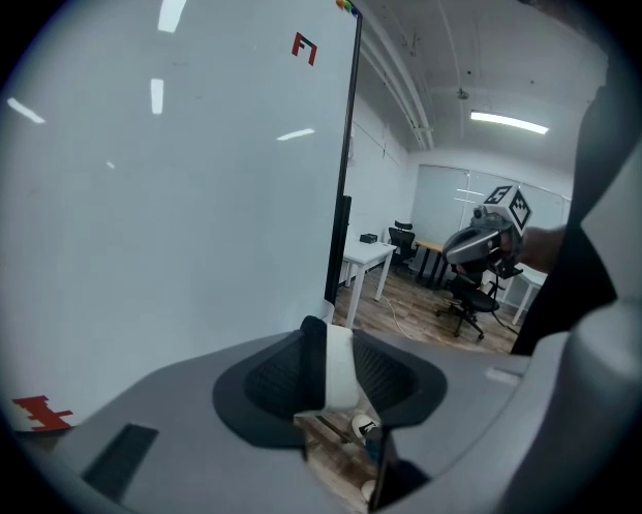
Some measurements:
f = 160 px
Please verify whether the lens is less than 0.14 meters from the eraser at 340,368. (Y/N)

Y.

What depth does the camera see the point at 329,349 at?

About 0.095 meters.

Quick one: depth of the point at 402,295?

About 2.214 meters.

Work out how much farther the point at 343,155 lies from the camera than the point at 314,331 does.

About 0.179 meters.

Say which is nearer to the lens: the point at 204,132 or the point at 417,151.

The point at 204,132.

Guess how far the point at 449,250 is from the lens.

About 0.222 meters.

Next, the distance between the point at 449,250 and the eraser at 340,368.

About 0.258 meters.

